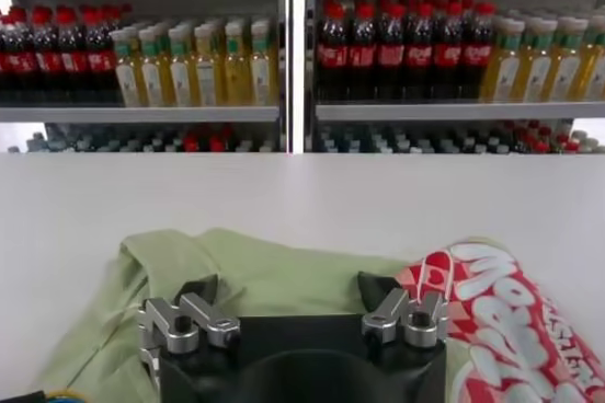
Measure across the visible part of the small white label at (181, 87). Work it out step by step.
Actual size ≈ 11.2 cm
Edges: (177, 62), (185, 105)
Size in pixels = √((185 − 177)² + (105 − 62)²) = 44 px
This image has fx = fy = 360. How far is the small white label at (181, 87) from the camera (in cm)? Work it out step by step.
Depth = focal length × actual size / size in pixels = 360 × 11.2 / 44 = 91.6 cm
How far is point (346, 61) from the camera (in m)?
0.925
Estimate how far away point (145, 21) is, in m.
1.101
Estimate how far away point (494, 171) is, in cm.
41.1
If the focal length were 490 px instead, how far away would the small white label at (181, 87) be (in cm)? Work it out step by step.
Depth = focal length × actual size / size in pixels = 490 × 11.2 / 44 = 124.7 cm
